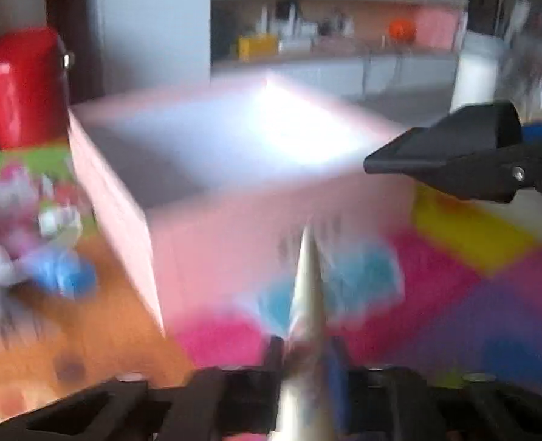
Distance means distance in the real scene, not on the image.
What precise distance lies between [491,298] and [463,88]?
465 millimetres

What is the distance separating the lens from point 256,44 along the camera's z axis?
78.53 inches

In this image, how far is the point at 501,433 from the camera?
0.216 feet

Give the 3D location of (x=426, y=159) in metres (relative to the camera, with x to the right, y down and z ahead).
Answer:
(0.073, -0.029, 0.203)

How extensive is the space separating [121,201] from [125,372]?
91mm

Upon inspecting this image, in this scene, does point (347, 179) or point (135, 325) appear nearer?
point (135, 325)

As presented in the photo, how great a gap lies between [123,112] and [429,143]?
0.889 feet

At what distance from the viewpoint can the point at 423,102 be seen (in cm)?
244.2

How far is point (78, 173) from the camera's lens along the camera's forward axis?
369mm

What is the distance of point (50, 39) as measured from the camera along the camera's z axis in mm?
1035

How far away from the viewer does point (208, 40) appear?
1.74 m

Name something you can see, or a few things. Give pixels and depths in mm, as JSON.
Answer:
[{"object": "red canister", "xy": [17, 87], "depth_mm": 992}, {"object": "cream tube", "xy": [308, 382], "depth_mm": 126}, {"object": "colourful play mat", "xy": [482, 314], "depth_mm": 254}, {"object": "open pink box", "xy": [155, 199], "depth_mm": 357}]

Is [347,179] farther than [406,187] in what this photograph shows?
No

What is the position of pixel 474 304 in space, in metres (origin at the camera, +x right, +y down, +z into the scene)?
(0.127, 0.052, 0.263)

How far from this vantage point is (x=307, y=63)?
2.06m

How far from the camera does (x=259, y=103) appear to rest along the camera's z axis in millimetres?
444

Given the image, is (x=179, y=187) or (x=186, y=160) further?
(x=186, y=160)

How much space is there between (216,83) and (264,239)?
216mm
